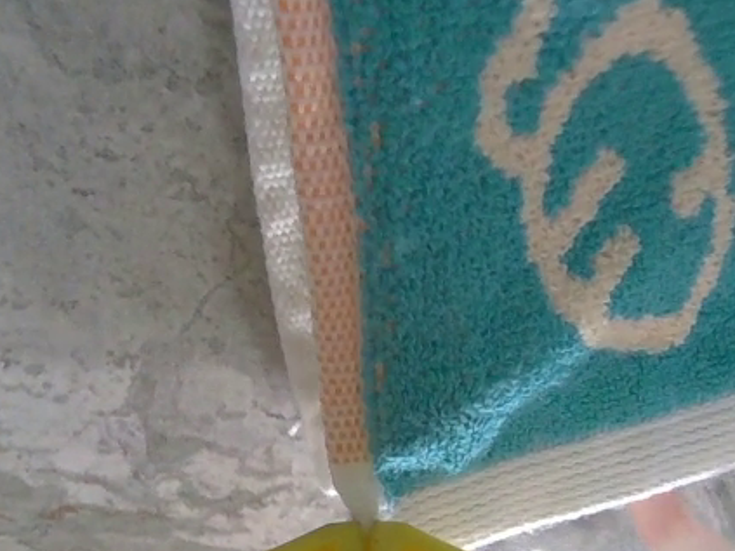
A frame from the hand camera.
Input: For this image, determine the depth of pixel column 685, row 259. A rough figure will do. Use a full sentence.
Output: From the viewpoint of this photo, pixel column 685, row 259 is 0.11m away.
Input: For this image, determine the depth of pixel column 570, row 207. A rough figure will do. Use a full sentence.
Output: From the viewpoint of this photo, pixel column 570, row 207 is 0.10m away.
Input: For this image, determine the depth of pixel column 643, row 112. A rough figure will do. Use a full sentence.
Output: From the viewpoint of this photo, pixel column 643, row 112 is 0.10m away.
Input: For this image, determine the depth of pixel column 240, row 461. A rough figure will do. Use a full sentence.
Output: From the viewpoint of this photo, pixel column 240, row 461 is 0.12m away.
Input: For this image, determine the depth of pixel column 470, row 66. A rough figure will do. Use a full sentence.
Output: From the viewpoint of this photo, pixel column 470, row 66 is 0.09m away.
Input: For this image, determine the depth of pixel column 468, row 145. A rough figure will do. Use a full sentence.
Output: From the viewpoint of this photo, pixel column 468, row 145 is 0.09m away.
